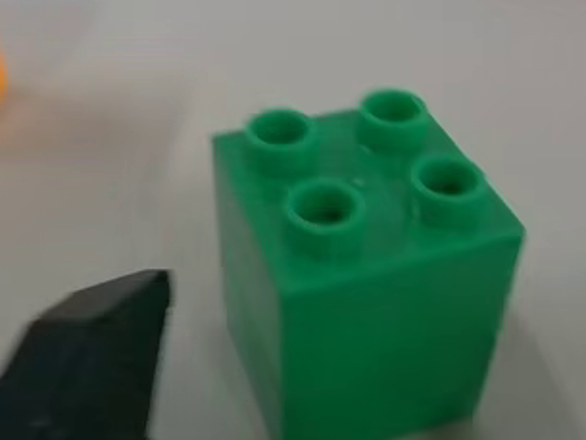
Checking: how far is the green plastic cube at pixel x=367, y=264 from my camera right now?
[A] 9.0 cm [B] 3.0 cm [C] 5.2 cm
[A]
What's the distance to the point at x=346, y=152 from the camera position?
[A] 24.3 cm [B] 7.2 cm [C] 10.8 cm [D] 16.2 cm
[C]
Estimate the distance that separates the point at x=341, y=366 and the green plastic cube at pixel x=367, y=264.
1.6 cm
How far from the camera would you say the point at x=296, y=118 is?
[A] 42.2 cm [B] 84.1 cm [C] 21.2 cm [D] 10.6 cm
[D]
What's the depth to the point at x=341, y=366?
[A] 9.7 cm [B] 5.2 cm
[A]
